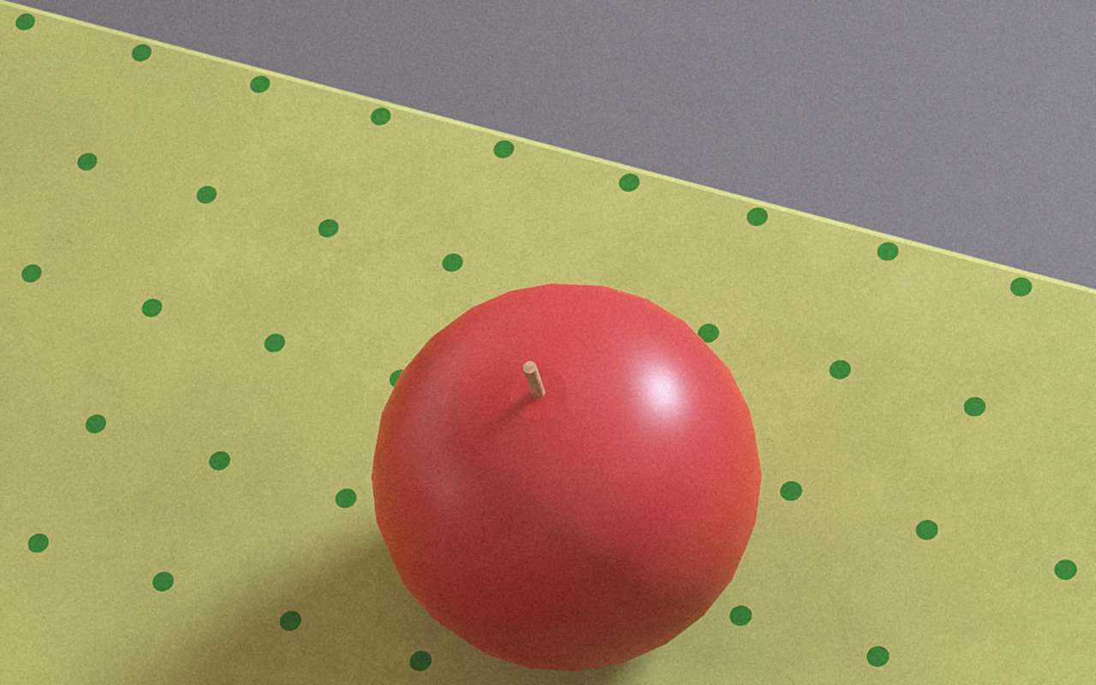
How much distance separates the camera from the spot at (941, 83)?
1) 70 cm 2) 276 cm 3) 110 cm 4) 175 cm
4)

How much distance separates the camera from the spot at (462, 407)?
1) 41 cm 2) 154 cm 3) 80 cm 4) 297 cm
3)

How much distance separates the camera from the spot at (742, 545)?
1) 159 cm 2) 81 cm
2)

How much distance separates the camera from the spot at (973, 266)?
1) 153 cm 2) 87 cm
2)

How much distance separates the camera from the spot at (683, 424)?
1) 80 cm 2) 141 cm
1)

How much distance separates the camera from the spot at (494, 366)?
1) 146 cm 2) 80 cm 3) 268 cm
2)

